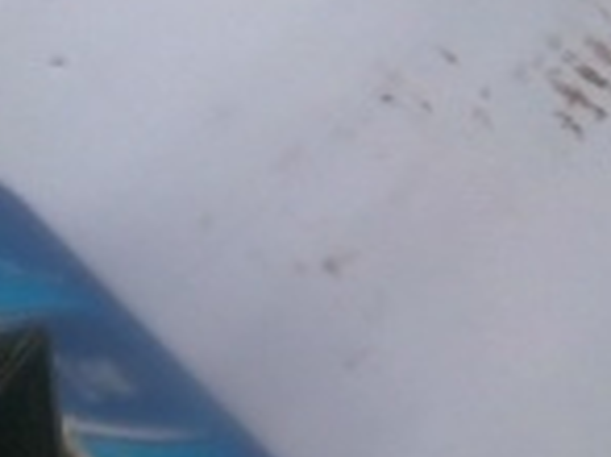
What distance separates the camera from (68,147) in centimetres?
41.4

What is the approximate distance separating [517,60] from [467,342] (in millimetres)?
123

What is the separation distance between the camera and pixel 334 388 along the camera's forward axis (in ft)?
1.247

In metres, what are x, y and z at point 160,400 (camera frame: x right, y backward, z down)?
(-0.051, -0.317, 0.061)

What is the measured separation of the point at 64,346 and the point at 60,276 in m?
0.072

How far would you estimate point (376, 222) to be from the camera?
1.274ft

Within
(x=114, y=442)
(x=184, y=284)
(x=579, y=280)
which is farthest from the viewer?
(x=184, y=284)

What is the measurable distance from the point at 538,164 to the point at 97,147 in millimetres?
193

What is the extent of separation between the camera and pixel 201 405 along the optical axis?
35.6cm

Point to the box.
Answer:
[193, 438]

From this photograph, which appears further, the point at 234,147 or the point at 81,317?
the point at 234,147

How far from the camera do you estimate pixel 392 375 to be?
1.238 ft

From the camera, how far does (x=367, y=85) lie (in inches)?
15.68

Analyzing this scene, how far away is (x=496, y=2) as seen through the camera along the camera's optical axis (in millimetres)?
396

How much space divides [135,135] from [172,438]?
0.165m

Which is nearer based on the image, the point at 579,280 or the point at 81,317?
the point at 81,317

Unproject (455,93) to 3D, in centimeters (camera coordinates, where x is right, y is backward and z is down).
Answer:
(6.4, -39.2, -5.7)

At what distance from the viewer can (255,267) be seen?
393mm
